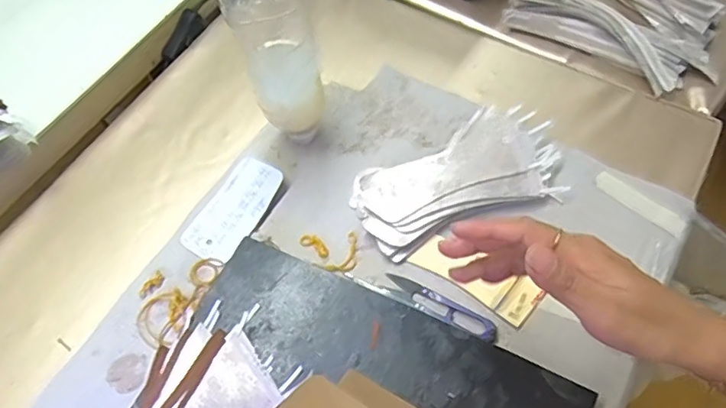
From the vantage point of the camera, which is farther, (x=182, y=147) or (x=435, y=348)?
(x=182, y=147)

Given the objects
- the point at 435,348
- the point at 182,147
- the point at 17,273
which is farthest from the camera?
the point at 182,147

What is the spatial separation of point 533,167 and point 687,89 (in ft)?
0.67

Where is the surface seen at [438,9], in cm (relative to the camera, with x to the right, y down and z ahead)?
(8.6, -22.1, 64.9)

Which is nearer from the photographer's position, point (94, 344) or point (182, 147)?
point (94, 344)

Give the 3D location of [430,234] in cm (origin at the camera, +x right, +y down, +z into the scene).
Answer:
(6.0, 2.7, 50.2)

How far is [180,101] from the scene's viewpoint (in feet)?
1.91

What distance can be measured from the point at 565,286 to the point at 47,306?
16.48 inches

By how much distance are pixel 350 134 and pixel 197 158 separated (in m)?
0.15

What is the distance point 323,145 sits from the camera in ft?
1.81

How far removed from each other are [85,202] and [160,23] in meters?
0.20

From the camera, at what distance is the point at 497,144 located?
0.52 m

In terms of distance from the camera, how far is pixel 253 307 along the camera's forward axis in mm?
456

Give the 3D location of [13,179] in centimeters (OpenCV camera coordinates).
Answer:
(-31.7, -2.2, 51.7)

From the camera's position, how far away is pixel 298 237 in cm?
50.9

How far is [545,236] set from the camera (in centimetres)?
33.3

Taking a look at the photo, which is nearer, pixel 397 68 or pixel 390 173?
pixel 390 173

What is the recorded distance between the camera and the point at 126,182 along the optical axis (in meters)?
0.54

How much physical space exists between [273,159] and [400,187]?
12.9 cm

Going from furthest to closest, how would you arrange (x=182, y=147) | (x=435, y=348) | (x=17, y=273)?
(x=182, y=147)
(x=17, y=273)
(x=435, y=348)

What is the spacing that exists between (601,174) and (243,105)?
0.35 metres

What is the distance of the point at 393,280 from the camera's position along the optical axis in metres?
0.49

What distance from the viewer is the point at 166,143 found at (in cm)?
56.1
